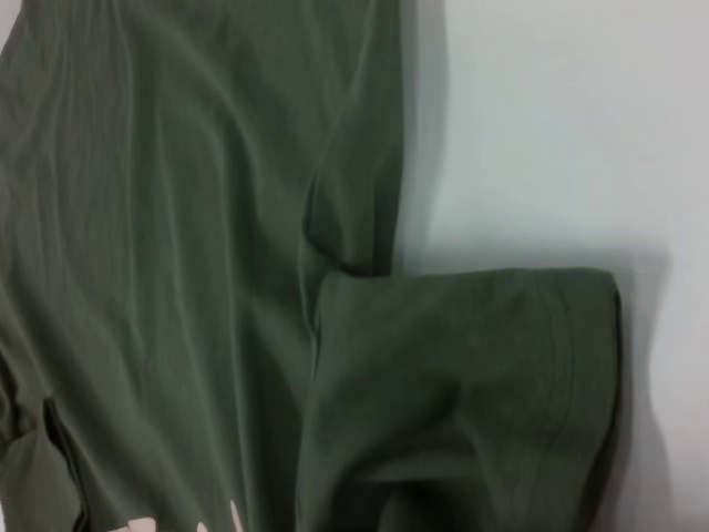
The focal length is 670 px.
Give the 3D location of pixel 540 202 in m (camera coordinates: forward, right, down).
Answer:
(0.203, 0.054, -0.020)

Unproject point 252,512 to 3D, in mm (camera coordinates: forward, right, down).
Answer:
(277, -45, 100)

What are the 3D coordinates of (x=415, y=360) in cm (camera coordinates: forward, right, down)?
(21.1, 1.7, 2.9)

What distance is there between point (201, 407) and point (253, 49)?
0.575 ft

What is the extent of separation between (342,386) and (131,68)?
0.978 feet

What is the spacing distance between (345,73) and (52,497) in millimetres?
335

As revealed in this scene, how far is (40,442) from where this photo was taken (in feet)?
1.479

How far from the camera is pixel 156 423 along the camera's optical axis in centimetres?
35.8

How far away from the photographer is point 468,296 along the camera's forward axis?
203 mm

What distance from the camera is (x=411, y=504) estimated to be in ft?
0.689

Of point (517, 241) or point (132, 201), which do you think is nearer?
point (517, 241)

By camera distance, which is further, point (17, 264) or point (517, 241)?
point (17, 264)

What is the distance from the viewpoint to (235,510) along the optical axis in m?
0.293

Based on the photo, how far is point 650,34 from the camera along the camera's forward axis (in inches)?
7.21

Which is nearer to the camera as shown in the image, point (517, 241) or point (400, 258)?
point (517, 241)

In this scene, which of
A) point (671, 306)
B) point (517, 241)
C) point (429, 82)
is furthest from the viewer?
point (429, 82)

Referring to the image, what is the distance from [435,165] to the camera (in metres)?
0.234

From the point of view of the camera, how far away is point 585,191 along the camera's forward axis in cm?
19.3

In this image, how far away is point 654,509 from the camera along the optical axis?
0.567 ft

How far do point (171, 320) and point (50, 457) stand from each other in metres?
0.151

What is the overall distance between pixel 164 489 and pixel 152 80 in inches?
9.18

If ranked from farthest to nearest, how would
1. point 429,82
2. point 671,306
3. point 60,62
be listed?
point 60,62 → point 429,82 → point 671,306

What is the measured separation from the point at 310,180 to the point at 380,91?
0.153ft
